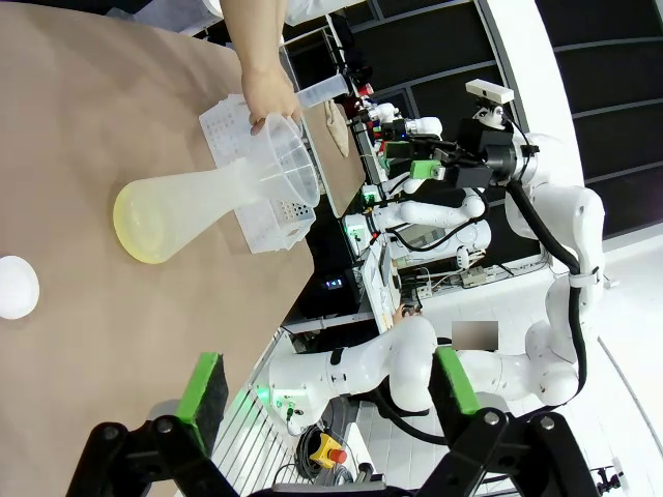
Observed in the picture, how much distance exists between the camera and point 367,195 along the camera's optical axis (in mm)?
2585

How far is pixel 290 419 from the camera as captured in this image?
0.826 meters

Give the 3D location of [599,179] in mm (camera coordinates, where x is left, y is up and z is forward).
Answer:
(-3232, 909, 3632)

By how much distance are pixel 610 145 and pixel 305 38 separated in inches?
156.96

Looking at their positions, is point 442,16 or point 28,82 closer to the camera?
point 28,82

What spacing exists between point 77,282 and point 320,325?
184.8cm

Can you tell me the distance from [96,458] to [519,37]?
460.7 centimetres

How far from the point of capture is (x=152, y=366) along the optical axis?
0.381 m

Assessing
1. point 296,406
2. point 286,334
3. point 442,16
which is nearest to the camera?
point 296,406

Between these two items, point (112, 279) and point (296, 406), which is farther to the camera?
point (296, 406)

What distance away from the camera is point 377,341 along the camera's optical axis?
2.705 ft

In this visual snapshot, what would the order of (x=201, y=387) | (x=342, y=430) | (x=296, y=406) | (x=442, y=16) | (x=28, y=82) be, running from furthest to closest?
(x=442, y=16) > (x=342, y=430) > (x=296, y=406) > (x=28, y=82) > (x=201, y=387)

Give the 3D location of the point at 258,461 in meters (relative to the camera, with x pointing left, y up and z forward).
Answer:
(0.157, -0.450, 0.724)

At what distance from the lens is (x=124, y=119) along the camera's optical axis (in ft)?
1.372

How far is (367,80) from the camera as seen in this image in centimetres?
381.7

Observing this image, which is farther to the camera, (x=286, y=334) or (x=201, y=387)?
(x=286, y=334)

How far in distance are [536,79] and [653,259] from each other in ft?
8.418

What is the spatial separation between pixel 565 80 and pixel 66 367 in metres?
4.725

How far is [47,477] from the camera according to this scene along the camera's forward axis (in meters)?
0.209

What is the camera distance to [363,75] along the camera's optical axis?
12.248 ft

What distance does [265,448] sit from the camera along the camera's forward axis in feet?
2.492

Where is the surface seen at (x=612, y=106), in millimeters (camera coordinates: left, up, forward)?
(-3330, 1759, 3268)

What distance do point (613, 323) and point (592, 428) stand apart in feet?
4.269
